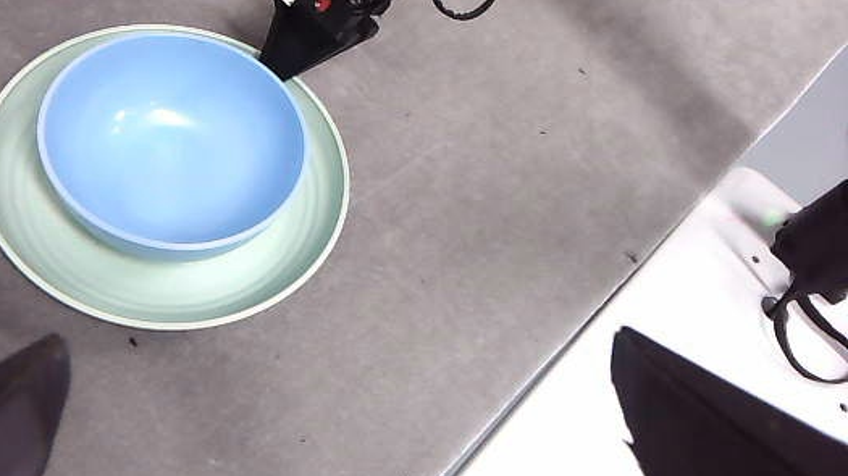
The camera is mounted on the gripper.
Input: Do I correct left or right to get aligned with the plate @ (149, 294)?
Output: left
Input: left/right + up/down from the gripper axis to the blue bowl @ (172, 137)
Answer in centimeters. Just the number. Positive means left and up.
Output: (10.4, -6.3)
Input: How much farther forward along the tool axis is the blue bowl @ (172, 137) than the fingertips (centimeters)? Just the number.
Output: 31.6
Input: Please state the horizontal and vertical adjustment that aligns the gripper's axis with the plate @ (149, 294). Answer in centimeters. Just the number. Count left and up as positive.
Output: (10.3, -12.4)
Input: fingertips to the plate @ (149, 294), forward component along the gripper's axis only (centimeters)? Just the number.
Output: 23.6
